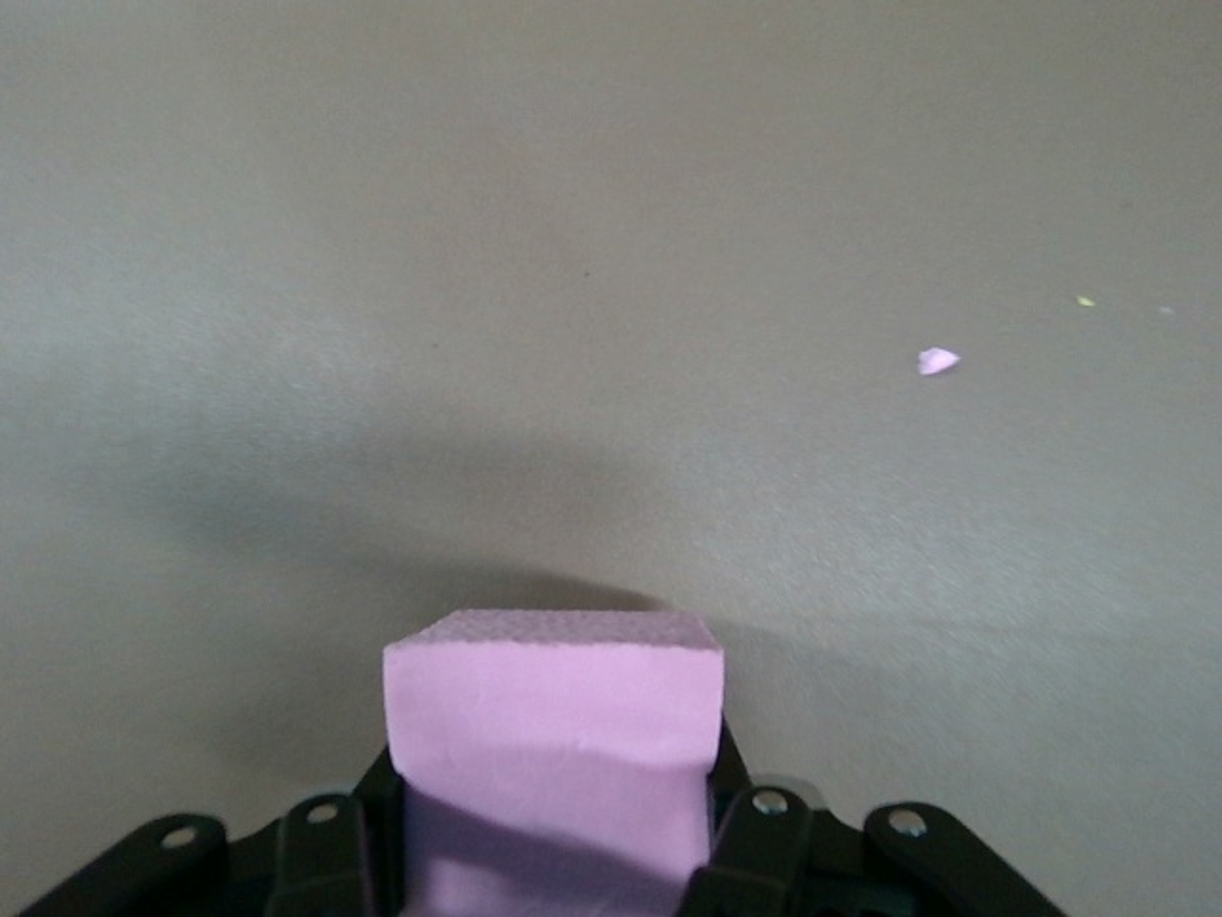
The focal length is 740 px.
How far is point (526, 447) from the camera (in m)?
0.209
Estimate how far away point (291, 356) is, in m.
0.212
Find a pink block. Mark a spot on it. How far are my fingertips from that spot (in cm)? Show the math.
Where the fingertips would meet: at (566, 731), depth ~ 16.4 cm
Pink block: at (554, 734), depth ~ 12.5 cm
Forward = object depth - fingertip depth = 12.5 - 16.4 = -3.9 cm
Right of the fingertips ~ 0.1 cm
Down from the fingertips ~ -1.3 cm
Straight-line distance = sqrt(forward**2 + right**2 + down**2) = sqrt((-3.9)**2 + 0.1**2 + (-1.3)**2) = 4.1 cm
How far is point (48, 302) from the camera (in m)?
0.214
